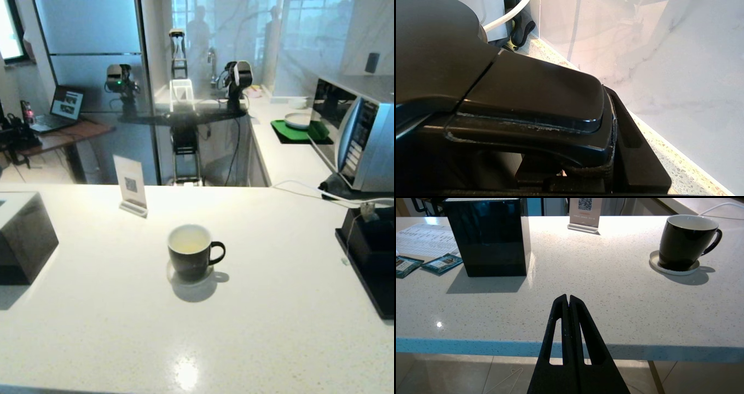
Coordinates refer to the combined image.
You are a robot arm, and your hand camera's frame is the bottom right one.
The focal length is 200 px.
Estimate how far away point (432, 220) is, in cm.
76.6
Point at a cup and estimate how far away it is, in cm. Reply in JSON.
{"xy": [685, 241], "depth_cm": 40.0}
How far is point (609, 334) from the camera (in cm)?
32.9
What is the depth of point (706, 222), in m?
0.409
